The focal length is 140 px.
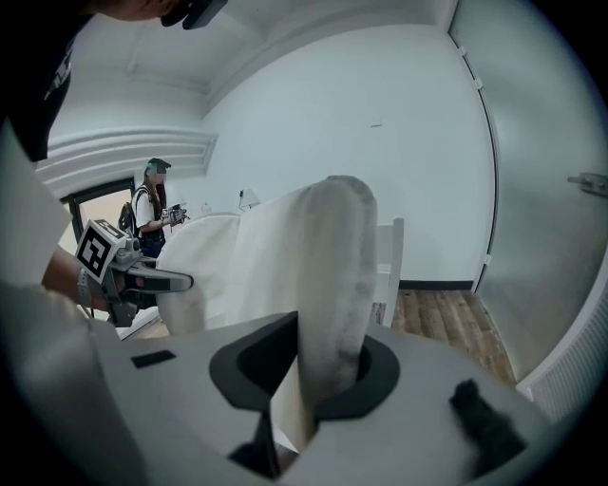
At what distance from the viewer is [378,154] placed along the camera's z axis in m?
0.953

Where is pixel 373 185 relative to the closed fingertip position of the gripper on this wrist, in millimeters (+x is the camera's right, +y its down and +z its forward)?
(556, -509, 949)

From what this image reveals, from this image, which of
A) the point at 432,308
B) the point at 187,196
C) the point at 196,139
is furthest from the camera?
the point at 187,196

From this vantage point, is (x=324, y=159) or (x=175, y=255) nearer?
(x=175, y=255)

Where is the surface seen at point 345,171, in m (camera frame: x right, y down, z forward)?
(0.331, -0.596, 1.118)

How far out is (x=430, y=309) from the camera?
34.65 inches

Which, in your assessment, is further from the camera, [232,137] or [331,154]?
[232,137]

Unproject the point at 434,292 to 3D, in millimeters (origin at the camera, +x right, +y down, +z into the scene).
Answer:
(1196, 477, 1026)

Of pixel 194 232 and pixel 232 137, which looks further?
pixel 232 137

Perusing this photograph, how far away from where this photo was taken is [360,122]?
918 mm

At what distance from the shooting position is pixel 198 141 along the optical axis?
151.9 centimetres

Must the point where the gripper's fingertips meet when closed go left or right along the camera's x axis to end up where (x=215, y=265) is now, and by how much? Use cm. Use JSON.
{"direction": "left", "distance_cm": 14.2}

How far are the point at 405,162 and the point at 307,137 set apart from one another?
865 mm

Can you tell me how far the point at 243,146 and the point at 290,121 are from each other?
683 millimetres

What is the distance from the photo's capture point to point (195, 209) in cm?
189.1

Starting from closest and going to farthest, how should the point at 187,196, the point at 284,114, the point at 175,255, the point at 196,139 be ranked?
1. the point at 175,255
2. the point at 284,114
3. the point at 196,139
4. the point at 187,196

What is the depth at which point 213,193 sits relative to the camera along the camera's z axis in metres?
2.028

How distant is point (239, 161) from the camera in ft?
5.155

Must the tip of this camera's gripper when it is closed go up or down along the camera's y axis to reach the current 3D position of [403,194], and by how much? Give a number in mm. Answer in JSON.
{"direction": "up", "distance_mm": 428}

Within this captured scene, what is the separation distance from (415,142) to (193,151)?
2817mm

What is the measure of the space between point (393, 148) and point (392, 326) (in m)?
1.340

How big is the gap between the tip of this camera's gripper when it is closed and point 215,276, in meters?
0.174

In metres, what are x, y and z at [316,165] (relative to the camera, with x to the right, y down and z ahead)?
(0.097, -0.690, 1.206)

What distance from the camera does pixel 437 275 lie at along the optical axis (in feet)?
3.347

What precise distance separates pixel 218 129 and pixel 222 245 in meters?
2.397

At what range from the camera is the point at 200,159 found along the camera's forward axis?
6.102 feet

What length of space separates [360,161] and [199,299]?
1282mm
